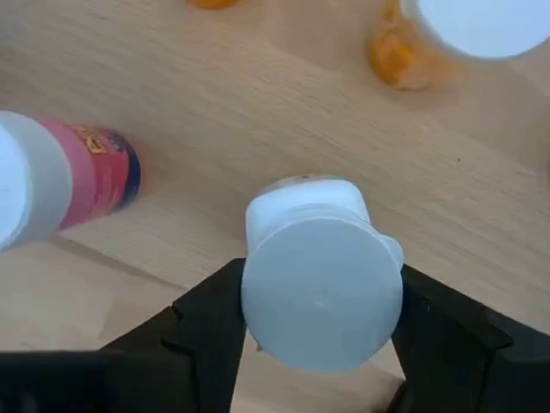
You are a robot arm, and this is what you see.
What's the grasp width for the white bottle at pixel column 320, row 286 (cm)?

3.7 centimetres

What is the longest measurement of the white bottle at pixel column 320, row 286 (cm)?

5.3 centimetres

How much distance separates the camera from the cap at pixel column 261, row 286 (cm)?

8.7 centimetres

